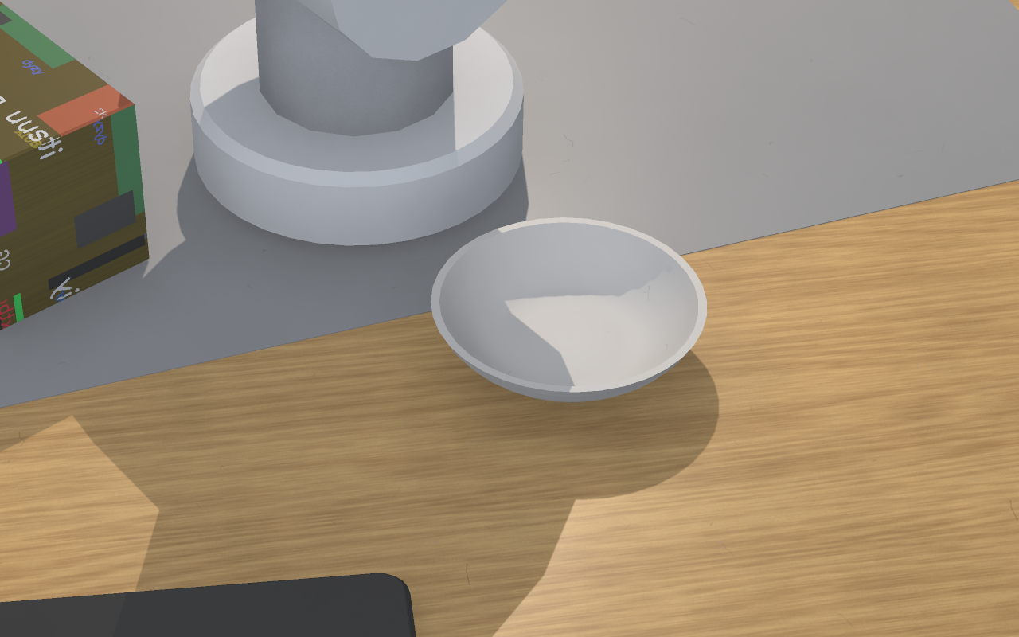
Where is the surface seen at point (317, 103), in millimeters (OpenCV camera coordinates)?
(-71, -80, 941)

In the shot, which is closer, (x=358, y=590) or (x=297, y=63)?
(x=358, y=590)

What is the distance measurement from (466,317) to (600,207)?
0.312 feet

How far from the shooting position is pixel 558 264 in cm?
93.0

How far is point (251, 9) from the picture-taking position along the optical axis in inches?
42.41

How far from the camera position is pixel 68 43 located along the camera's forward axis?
1055 mm

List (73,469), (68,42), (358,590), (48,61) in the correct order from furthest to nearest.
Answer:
(68,42) > (48,61) > (73,469) > (358,590)

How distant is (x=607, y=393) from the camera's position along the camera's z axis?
0.86m

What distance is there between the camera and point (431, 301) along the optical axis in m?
0.89

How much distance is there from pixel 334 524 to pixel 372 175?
15.2 centimetres

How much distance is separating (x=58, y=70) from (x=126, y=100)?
0.03 metres

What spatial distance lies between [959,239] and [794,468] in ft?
0.49

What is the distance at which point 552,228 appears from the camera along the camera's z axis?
36.57 inches

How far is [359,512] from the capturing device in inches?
33.18

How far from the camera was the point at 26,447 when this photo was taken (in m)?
0.86

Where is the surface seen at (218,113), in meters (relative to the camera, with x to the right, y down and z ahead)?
(-0.110, -0.077, 0.957)

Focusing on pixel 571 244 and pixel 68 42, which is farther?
pixel 68 42

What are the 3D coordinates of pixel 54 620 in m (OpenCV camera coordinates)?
(-0.142, 0.094, 0.791)

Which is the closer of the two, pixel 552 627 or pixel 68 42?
pixel 552 627

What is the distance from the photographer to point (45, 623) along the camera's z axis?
790 mm

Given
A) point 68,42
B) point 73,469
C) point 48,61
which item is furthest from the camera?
point 68,42

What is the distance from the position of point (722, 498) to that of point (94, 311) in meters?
0.24

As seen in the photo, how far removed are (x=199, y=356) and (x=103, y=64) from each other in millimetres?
193
